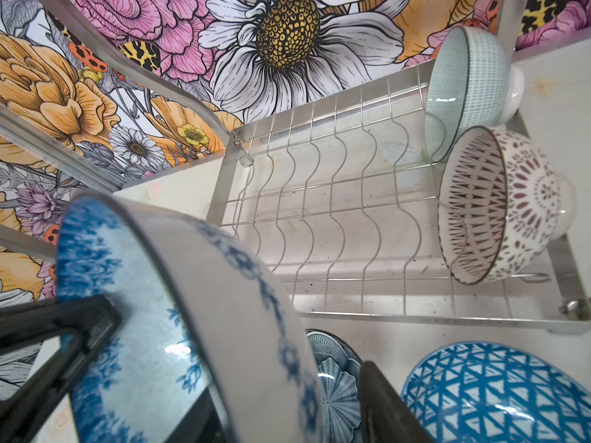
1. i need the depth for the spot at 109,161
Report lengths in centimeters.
67.0
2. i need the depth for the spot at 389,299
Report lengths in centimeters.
26.7
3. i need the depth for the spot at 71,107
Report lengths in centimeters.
52.9
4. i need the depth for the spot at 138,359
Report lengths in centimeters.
11.4
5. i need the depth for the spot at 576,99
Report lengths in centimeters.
27.9
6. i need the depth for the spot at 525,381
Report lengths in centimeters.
16.3
